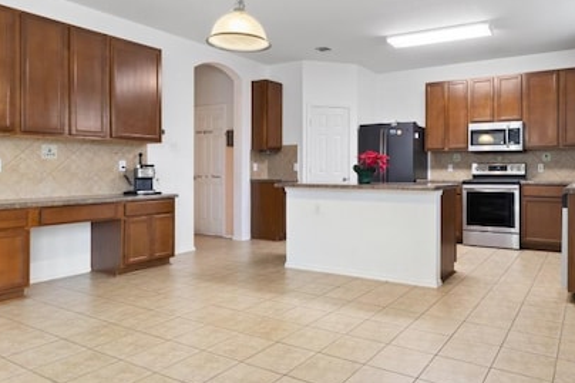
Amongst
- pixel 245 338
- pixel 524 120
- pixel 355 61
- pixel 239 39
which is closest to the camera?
pixel 245 338

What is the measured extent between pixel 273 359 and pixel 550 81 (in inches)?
210

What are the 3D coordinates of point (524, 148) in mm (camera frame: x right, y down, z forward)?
(3413, -614, 5688)

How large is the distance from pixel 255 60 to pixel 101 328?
4.84 m

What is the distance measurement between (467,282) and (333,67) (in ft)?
13.9

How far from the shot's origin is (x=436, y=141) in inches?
256

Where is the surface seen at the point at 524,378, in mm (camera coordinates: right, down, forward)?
(1256, 988, 2121)

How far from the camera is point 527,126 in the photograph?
567cm

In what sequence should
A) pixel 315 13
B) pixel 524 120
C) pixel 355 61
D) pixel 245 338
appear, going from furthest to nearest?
pixel 355 61 → pixel 524 120 → pixel 315 13 → pixel 245 338

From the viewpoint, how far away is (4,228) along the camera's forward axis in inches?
154

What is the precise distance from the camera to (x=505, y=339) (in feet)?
8.54

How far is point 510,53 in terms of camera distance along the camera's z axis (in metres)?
5.79

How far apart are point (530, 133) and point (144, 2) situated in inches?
202

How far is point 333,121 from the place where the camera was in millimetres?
6890

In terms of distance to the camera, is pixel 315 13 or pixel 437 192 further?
pixel 315 13

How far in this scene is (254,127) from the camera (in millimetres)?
6949

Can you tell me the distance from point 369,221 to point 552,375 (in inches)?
90.8

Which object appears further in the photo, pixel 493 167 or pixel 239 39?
pixel 493 167

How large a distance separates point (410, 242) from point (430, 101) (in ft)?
11.2

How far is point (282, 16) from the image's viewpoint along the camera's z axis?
4.87 metres

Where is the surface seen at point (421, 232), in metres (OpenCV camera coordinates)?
(1.28, 0.39, 3.88)

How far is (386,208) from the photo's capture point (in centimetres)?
411
